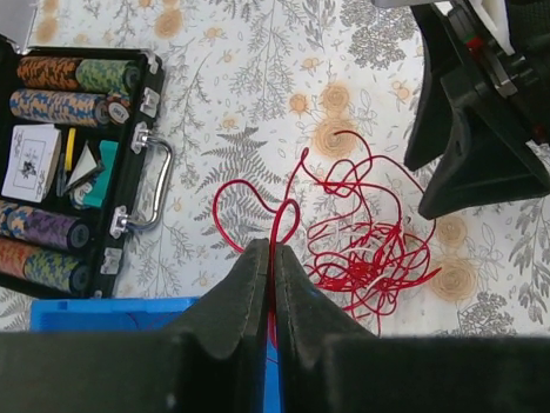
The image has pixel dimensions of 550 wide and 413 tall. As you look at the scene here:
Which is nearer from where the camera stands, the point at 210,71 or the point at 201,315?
the point at 201,315

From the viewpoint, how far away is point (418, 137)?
305 millimetres

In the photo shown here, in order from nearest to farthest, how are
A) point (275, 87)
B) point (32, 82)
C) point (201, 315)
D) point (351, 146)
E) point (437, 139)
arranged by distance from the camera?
point (201, 315) → point (437, 139) → point (351, 146) → point (275, 87) → point (32, 82)

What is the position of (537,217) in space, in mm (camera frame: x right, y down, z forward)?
(222, 9, 387)

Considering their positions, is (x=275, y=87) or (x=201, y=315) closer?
(x=201, y=315)

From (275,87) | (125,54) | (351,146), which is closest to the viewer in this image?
(351,146)

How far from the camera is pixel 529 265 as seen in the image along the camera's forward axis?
0.383 meters

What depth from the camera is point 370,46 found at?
1.520 ft

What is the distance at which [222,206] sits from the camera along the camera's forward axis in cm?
49.2

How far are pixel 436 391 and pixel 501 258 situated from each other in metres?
0.404

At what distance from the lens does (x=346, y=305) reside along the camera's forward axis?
43.0 centimetres

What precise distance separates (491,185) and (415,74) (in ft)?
0.686

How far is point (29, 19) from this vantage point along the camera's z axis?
2.151 feet

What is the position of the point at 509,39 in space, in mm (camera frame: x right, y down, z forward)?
(111, -79, 214)

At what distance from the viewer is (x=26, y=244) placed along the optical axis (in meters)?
0.537

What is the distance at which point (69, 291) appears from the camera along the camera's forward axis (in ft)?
1.608

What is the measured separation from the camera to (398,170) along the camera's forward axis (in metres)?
0.433

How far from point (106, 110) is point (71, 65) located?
7.5 cm

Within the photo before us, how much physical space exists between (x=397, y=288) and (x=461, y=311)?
2.20 inches

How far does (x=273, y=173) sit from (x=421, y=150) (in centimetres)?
19.2

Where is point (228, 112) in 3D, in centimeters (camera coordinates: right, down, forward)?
(-5.1, -10.4, 50.9)

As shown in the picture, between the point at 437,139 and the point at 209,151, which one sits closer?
the point at 437,139
